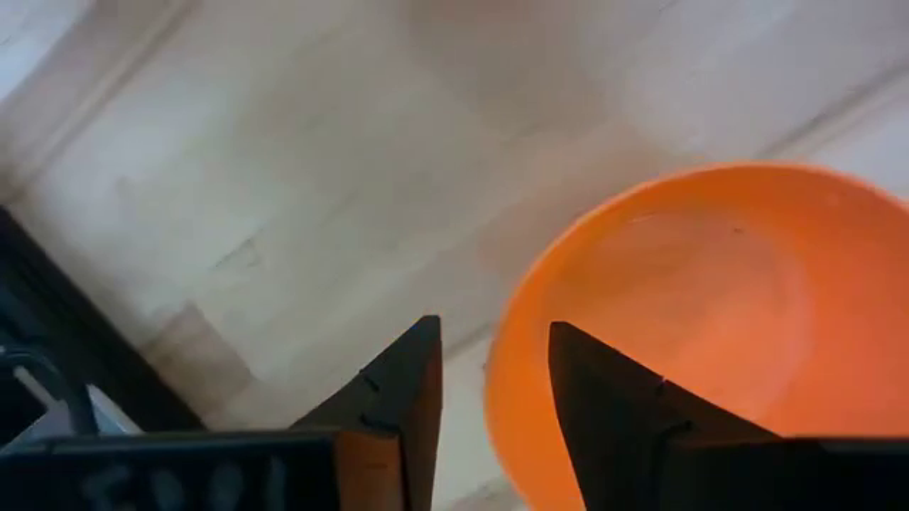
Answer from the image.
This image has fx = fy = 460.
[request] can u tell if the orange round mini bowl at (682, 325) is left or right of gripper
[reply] That's right.
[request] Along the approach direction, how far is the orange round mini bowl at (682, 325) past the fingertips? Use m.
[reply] Around 0.048 meters forward.
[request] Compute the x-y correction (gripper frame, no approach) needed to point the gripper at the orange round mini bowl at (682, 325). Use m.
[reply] It's 0.069 meters right and 0.022 meters down in the gripper's frame.
